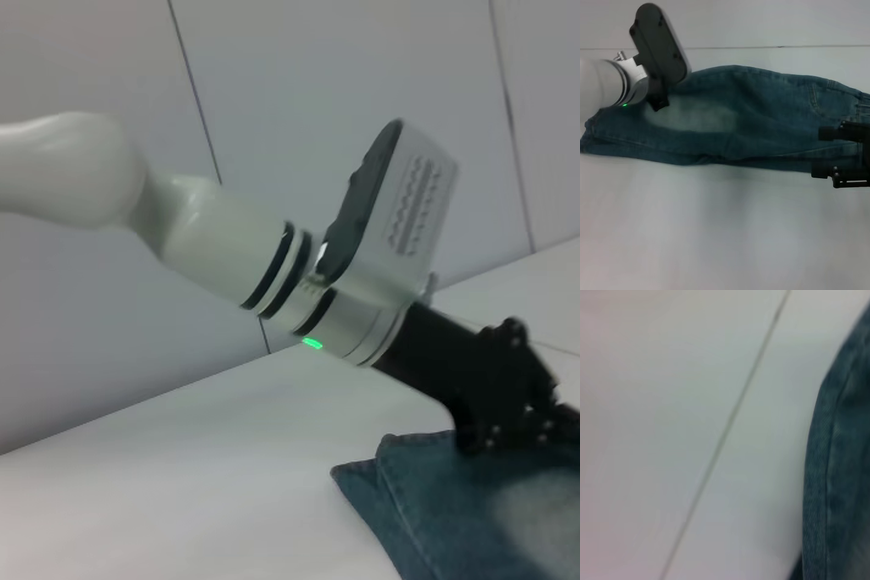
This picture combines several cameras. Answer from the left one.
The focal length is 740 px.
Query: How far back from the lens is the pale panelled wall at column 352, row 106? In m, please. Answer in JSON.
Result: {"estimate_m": 0.847}
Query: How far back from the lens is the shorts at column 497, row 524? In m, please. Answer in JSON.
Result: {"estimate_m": 0.465}
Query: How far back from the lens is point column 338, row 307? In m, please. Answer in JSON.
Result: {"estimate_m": 0.451}
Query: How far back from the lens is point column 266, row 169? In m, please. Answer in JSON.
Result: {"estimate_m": 0.832}
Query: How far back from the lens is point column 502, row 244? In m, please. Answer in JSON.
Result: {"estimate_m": 0.964}
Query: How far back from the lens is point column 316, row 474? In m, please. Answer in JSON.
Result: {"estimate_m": 0.593}
